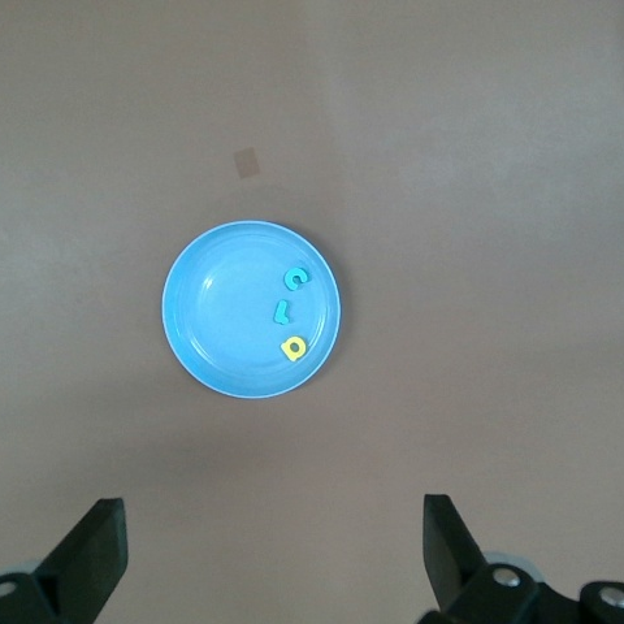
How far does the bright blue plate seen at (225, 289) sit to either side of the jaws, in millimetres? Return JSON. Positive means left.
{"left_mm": 85}
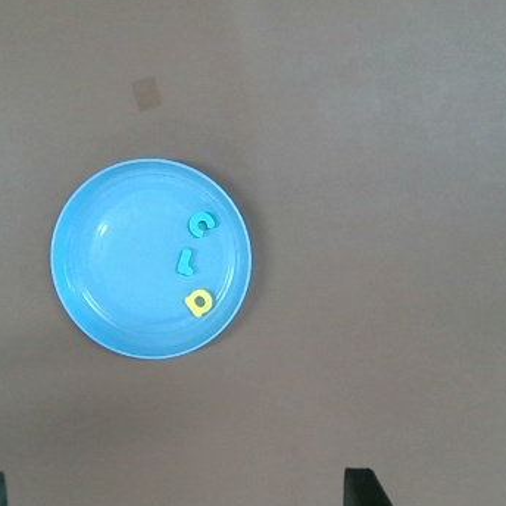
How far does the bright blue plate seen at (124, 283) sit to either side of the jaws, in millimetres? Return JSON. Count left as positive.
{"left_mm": 82}
